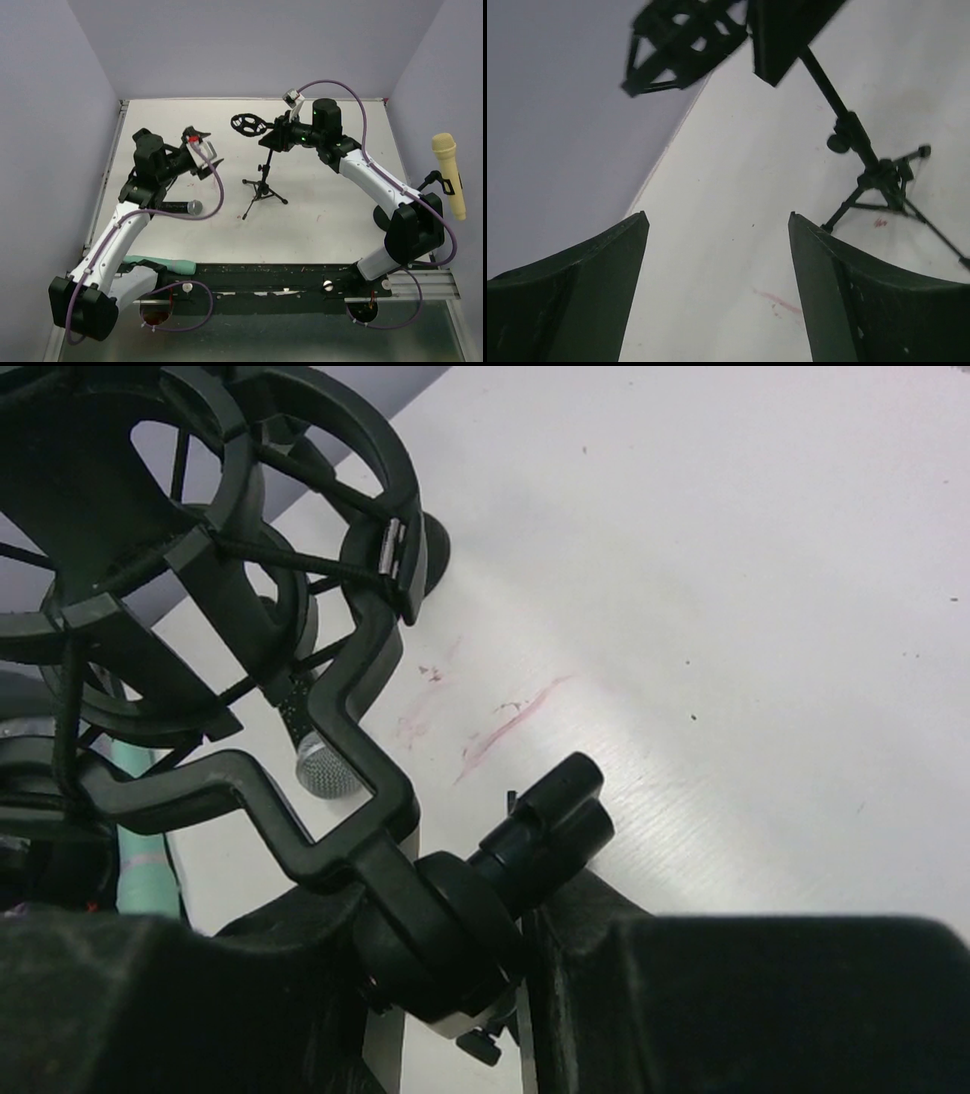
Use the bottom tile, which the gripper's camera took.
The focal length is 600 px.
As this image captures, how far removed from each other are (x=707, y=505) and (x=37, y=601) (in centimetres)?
67.8

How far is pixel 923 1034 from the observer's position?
30 mm

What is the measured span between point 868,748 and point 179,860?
528 millimetres

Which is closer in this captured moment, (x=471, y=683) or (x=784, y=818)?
(x=784, y=818)

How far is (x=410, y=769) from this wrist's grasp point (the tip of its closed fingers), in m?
0.311

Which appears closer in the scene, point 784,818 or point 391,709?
point 784,818

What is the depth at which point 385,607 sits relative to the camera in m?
0.102

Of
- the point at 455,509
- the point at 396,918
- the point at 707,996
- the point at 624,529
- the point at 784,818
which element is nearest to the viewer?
the point at 707,996

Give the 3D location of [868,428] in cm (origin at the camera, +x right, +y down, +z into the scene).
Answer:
(26.8, -21.4, 41.4)

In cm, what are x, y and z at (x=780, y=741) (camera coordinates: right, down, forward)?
(17.7, 0.5, 36.0)

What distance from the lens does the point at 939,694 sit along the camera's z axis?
33.5 cm

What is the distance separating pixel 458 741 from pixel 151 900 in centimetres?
28.0

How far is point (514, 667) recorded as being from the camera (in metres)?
0.454

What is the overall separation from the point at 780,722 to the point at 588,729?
120 mm

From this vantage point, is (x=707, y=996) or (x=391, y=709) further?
(x=391, y=709)

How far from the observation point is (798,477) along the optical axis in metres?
0.422

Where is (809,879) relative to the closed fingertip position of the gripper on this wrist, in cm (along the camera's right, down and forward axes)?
(18.4, 6.1, 17.7)

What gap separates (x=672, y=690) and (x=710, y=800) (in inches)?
3.14

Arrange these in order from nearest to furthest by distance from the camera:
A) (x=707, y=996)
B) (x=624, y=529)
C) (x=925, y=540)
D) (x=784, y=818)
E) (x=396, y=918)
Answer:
(x=707, y=996)
(x=396, y=918)
(x=784, y=818)
(x=925, y=540)
(x=624, y=529)

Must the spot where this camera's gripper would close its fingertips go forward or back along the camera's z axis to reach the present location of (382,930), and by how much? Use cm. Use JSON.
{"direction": "back", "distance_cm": 6.7}

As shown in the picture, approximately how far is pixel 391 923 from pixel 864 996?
0.203 ft

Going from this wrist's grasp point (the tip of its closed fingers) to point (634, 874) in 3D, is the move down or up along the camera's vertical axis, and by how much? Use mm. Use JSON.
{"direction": "down", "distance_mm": 67}

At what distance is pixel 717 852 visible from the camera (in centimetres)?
35.0

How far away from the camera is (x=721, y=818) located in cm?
35.6

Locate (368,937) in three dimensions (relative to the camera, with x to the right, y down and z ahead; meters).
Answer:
(-0.016, 0.028, 0.080)

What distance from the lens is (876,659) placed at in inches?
14.00

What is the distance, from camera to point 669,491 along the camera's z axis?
46.0 centimetres
